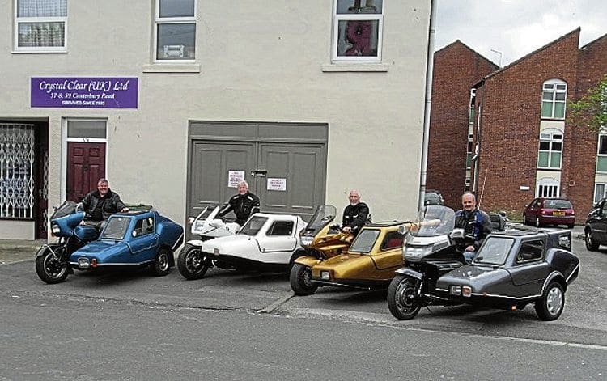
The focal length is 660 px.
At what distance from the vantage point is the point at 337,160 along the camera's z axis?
13359 mm

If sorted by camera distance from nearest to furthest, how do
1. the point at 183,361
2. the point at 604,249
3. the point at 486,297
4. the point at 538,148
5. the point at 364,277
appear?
the point at 183,361
the point at 486,297
the point at 364,277
the point at 604,249
the point at 538,148

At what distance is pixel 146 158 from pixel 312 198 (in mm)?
3769

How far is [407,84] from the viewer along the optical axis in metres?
13.0

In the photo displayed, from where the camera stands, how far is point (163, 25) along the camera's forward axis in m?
14.4

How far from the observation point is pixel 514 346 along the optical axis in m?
7.52

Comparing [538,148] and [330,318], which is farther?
[538,148]

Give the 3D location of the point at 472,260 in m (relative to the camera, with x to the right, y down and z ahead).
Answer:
(2.31, 0.95, 9.06)

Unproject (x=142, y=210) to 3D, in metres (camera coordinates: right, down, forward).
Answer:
(-2.99, 0.38, 12.34)

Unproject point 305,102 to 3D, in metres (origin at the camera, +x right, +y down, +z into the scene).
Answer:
(0.04, -1.79, 13.45)

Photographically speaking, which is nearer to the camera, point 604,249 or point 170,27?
point 170,27

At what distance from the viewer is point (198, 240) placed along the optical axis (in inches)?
468

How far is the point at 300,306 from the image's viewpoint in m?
9.65

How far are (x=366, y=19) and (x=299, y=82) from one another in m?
1.85

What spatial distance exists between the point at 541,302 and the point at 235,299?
14.5 feet

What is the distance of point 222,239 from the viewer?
11.1 meters

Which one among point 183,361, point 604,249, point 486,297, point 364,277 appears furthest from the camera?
point 604,249

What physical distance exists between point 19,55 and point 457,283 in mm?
11425

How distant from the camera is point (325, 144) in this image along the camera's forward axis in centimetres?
1341

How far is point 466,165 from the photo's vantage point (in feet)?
151

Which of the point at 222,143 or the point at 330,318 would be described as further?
the point at 222,143

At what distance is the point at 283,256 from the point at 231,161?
3242 millimetres

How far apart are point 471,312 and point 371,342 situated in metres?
2.40
